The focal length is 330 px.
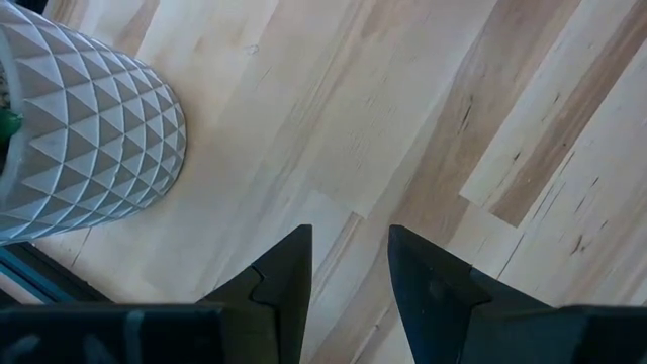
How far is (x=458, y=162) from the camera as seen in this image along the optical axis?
0.223 metres

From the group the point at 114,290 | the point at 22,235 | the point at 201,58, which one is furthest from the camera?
the point at 114,290

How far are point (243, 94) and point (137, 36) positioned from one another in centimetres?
10.2

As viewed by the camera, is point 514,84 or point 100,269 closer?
point 514,84

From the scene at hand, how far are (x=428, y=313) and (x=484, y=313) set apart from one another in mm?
21

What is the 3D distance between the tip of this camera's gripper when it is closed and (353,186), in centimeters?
12.9

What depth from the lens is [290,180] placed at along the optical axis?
0.244 metres

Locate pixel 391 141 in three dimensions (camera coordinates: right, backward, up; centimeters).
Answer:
(4.6, -23.0, 3.1)

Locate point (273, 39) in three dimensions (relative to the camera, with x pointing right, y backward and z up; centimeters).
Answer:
(-3.9, -24.2, 10.8)

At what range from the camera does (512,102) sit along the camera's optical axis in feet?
0.706

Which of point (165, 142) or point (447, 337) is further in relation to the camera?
point (165, 142)

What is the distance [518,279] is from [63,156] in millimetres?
274

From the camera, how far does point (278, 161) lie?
0.245 metres

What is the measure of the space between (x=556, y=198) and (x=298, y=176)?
17.5 cm

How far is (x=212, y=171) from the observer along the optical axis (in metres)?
0.255

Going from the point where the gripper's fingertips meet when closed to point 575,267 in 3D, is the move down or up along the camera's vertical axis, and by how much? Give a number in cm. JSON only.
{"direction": "down", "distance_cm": 3.5}

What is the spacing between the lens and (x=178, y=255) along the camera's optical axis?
0.264 m

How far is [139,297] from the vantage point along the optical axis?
0.892 feet

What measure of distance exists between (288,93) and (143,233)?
0.542 feet

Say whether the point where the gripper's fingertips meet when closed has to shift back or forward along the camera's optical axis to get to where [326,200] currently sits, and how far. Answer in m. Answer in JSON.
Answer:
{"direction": "forward", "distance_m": 0.131}

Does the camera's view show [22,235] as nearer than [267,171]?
Yes

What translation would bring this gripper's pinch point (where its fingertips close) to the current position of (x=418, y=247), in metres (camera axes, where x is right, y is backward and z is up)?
(0.015, 0.022, 0.002)

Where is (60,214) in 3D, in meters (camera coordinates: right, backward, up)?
(-0.139, -0.169, -0.016)

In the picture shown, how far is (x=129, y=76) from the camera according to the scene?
0.203m

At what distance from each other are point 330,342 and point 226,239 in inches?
4.37

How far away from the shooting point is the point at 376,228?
0.771ft

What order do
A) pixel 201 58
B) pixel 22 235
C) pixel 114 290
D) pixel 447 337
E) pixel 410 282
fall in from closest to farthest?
pixel 447 337 < pixel 410 282 < pixel 22 235 < pixel 201 58 < pixel 114 290
